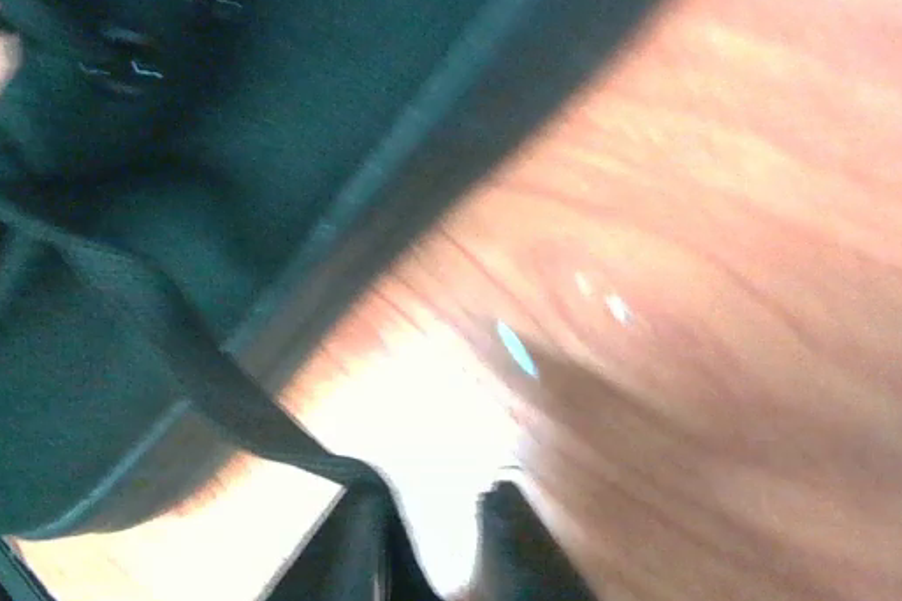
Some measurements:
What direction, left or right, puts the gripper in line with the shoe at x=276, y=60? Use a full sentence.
To grasp the shoe at x=276, y=60, the jaws have to slide left.
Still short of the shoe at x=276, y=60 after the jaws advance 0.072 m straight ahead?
no
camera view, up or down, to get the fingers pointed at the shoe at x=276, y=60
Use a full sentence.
Seen from the hand camera, aiming at the shoe at x=276, y=60 calls for a shift up.
